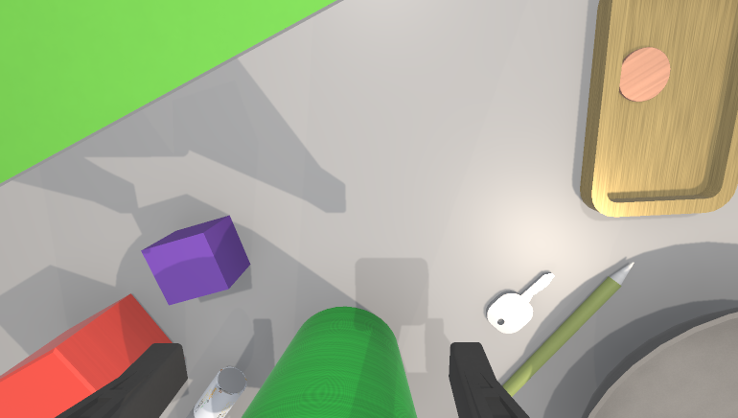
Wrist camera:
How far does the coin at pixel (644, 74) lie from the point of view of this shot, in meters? about 0.155 m
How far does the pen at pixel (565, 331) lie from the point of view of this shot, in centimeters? about 19.0 cm
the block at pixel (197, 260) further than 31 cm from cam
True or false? false
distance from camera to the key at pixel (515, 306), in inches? about 7.5 in
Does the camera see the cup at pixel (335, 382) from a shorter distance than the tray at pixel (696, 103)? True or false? true
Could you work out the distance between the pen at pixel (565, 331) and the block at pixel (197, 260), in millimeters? about 196 mm
